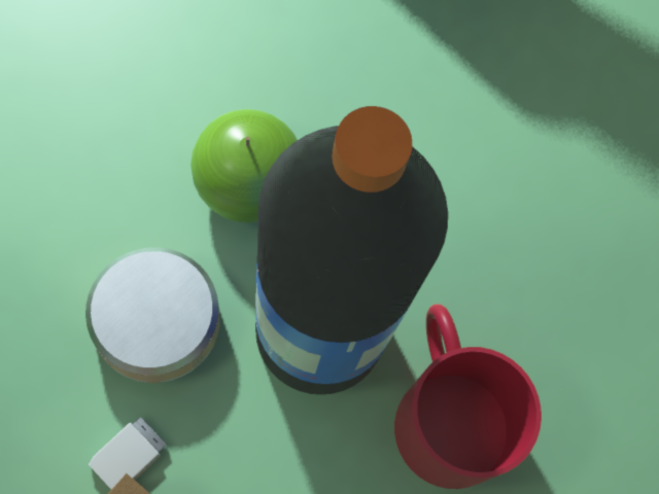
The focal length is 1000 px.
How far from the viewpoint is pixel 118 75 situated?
73.0cm

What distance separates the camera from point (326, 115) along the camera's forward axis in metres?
0.732

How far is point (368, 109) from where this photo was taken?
39.1cm

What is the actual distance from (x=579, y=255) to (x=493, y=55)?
6.59 inches

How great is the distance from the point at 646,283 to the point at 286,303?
13.01 inches

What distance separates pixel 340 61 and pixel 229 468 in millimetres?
308

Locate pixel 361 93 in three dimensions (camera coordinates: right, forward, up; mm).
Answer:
(24, 740, 114)

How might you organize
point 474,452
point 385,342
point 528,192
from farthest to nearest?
point 528,192 > point 474,452 > point 385,342

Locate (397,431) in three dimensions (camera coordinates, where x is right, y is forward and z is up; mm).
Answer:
(44, 648, -120)

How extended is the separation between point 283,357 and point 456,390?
0.451 ft

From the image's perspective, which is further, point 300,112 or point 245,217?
point 300,112

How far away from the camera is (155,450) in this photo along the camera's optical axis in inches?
25.10

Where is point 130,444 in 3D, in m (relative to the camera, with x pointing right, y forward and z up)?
(-0.127, 0.637, -0.125)

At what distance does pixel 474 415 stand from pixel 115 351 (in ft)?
0.781

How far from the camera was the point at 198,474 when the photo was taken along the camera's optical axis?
645 mm

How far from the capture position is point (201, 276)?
0.651 m

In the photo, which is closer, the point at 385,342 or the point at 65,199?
the point at 385,342

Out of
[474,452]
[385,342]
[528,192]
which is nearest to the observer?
[385,342]

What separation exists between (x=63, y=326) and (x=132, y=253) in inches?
2.79

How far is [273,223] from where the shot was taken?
446mm

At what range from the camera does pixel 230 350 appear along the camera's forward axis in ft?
2.206

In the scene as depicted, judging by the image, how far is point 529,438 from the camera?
0.596 m
